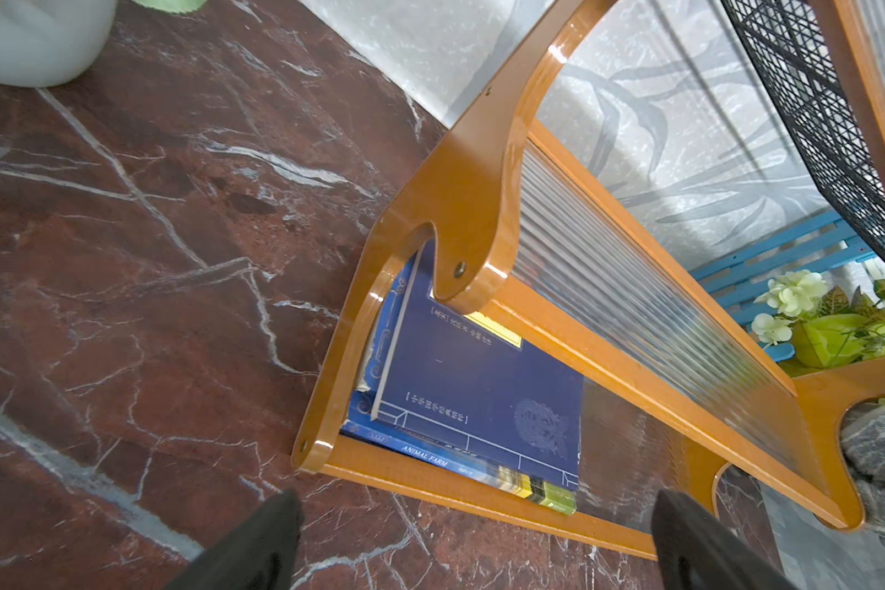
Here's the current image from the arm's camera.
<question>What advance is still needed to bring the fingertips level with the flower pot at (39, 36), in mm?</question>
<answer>145 millimetres</answer>
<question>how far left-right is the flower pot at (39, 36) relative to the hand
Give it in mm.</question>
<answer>205 millimetres left</answer>
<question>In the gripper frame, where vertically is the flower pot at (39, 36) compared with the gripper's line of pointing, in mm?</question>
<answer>114 millimetres up</answer>
